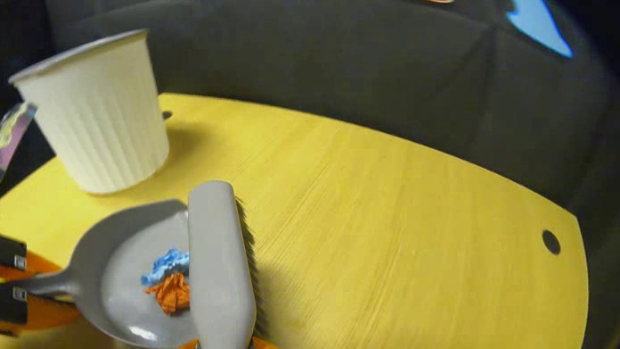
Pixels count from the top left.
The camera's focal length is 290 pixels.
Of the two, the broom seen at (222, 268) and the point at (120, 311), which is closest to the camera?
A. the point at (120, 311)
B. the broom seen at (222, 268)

B

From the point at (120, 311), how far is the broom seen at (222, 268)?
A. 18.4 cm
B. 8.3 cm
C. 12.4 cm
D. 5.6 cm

A

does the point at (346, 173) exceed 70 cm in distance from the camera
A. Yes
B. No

B

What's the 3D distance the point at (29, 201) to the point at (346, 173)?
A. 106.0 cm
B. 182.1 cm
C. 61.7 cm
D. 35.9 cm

C

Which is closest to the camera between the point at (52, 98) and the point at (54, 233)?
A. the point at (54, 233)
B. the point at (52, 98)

B

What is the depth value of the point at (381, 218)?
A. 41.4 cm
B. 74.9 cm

A

